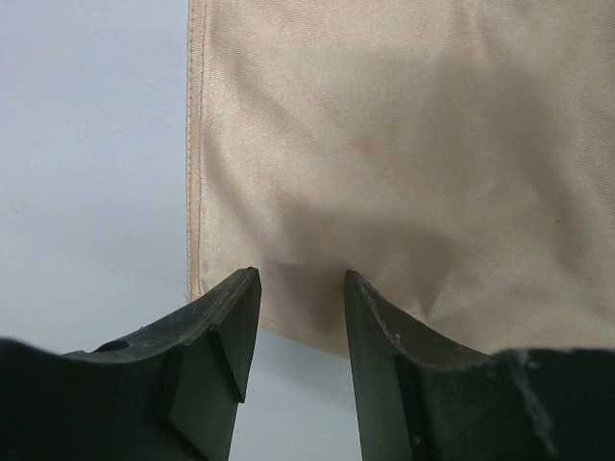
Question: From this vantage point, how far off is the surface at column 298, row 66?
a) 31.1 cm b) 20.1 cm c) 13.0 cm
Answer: c

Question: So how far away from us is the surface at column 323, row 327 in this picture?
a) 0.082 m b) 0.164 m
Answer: b

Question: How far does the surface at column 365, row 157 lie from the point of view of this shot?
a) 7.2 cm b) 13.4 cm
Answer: b

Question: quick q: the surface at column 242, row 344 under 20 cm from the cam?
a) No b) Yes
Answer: b

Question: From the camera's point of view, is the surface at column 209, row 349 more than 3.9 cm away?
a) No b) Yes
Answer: b

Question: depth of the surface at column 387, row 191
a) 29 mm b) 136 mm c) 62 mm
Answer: b

